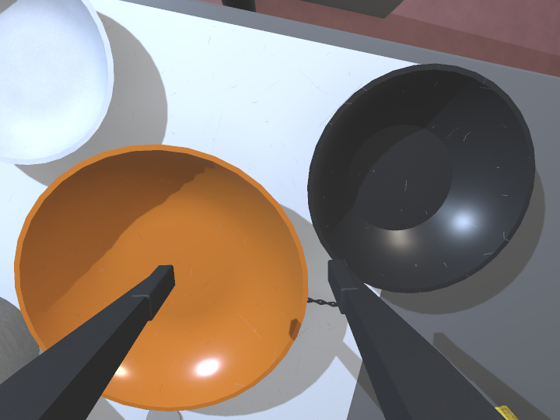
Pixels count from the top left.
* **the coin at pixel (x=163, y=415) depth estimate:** 25 cm.
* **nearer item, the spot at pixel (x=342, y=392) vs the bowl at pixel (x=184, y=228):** The bowl at pixel (x=184, y=228).
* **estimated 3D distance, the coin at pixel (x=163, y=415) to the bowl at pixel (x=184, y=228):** 15 cm.
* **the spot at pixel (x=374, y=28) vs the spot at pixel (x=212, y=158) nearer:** The spot at pixel (x=212, y=158).
